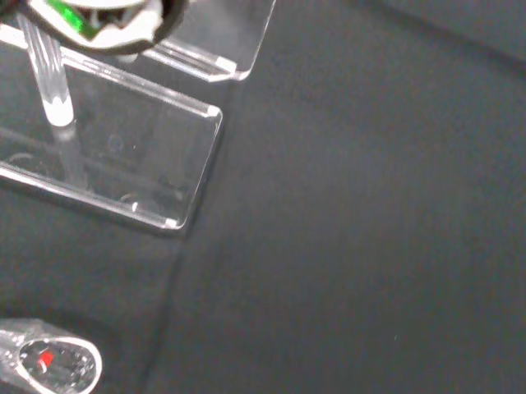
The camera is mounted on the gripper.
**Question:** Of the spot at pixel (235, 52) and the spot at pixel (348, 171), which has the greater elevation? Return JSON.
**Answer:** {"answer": "spot at pixel (235, 52)"}

